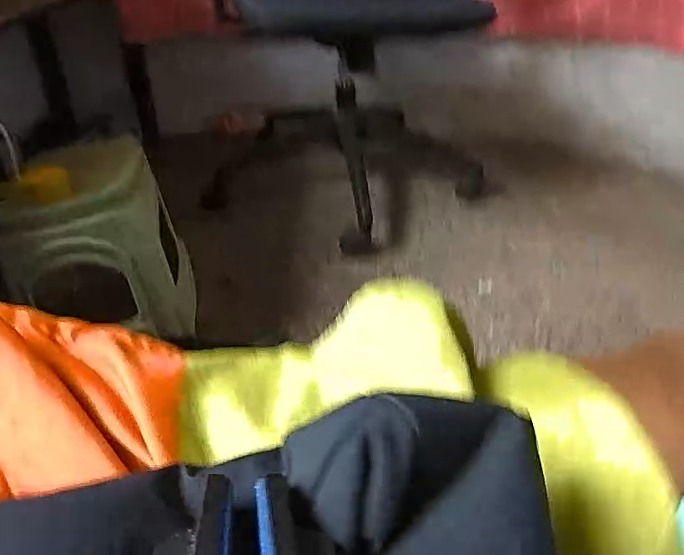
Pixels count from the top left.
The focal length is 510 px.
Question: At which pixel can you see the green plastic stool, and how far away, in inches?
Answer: x=96, y=232, 25 inches

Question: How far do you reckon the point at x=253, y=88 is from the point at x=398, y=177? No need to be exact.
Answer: roughly 20 inches

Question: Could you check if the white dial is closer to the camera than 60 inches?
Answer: can't see any white dial

